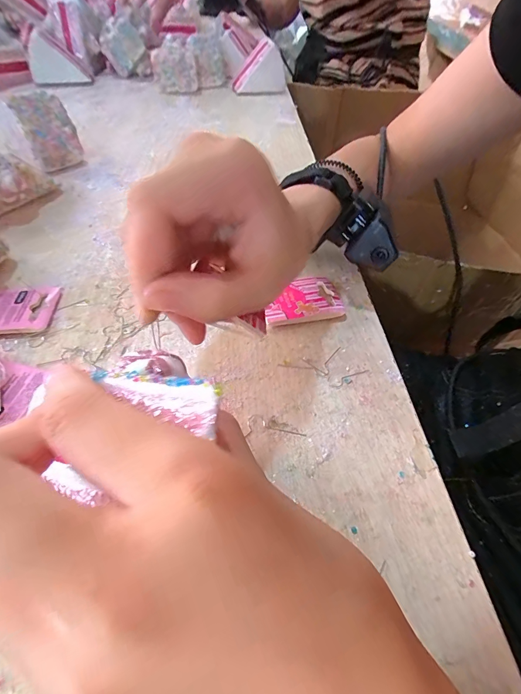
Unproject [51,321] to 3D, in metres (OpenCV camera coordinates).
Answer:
(-0.144, -0.017, 0.236)

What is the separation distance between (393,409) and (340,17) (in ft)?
3.411

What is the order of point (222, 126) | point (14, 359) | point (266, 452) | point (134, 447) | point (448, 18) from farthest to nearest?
1. point (448, 18)
2. point (222, 126)
3. point (14, 359)
4. point (266, 452)
5. point (134, 447)

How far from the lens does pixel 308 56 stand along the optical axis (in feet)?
3.201

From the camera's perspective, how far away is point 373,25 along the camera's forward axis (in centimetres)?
81.0

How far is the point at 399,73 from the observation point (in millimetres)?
879

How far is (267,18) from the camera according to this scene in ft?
3.281

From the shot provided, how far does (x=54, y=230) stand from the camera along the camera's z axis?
0.308 metres

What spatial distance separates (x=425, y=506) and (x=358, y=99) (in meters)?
0.973

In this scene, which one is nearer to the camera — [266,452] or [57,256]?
[266,452]

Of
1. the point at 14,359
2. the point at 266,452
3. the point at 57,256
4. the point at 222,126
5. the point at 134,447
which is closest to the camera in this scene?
the point at 134,447

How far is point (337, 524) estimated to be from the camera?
157mm

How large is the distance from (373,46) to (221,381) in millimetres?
1004

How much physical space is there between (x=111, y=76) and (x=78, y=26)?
7.1cm

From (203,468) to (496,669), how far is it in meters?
0.152

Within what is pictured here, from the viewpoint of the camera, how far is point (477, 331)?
45.6 cm

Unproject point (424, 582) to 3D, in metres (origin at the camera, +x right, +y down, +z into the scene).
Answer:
(0.071, 0.103, 0.143)

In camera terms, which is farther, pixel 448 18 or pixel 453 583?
pixel 448 18

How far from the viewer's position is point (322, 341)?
0.763 feet

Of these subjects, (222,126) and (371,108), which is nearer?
(222,126)

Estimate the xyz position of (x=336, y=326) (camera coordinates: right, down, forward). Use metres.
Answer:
(0.055, -0.014, 0.243)

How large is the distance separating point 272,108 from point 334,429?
54.8cm

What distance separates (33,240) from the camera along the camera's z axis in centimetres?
30.1
